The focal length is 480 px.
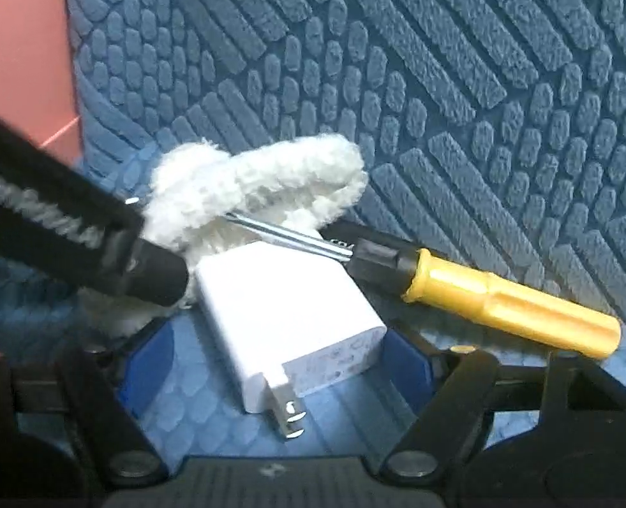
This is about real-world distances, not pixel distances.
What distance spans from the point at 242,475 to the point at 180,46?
13.3 cm

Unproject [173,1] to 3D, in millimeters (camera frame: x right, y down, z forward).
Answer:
(-44, -81, 131)

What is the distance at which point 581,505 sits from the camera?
4.7cm

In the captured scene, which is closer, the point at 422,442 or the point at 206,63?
the point at 422,442

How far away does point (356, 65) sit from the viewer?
0.123 m

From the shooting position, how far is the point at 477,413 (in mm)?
73

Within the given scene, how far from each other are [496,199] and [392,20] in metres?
0.057

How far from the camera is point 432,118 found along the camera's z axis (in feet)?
0.402

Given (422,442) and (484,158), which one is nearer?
(422,442)

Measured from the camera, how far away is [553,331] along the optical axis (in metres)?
0.136

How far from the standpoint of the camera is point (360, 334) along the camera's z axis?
0.425ft

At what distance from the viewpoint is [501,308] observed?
0.450ft

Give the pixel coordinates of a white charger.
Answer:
(293, 324)

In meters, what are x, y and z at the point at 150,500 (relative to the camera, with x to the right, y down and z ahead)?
(-0.019, 0.031, 0.050)

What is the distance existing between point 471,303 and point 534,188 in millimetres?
40

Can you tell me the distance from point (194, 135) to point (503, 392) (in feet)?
0.420

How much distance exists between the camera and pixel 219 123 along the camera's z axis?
0.500 ft
